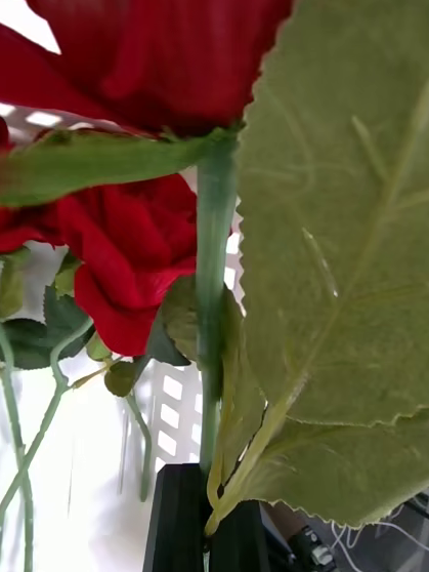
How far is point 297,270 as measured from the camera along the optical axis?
0.065 meters

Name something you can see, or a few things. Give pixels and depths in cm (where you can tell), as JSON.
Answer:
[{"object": "deep red rose", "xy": [141, 38]}, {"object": "large serrated leaf", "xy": [357, 253], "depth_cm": 6.0}]

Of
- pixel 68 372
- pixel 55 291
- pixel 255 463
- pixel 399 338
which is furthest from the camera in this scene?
pixel 68 372

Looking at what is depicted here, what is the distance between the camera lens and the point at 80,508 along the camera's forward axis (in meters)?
0.316

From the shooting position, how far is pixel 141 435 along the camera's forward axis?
34.2 centimetres

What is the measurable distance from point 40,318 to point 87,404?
0.082 metres

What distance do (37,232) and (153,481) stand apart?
26.0cm

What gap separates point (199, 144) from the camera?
0.236ft

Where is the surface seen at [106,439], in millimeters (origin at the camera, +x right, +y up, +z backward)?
(-86, -122, -320)

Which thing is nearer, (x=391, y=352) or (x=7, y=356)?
(x=391, y=352)

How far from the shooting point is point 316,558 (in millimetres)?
589

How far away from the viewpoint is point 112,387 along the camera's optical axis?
25.0 centimetres

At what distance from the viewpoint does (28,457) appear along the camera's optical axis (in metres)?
0.277

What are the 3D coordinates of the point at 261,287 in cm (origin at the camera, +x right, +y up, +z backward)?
(0.8, 0.0, -6.9)

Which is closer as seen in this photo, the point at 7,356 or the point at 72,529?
the point at 7,356

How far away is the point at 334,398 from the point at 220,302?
3.1 cm

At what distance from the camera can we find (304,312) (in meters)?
0.067

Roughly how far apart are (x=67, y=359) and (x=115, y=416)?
0.071 meters
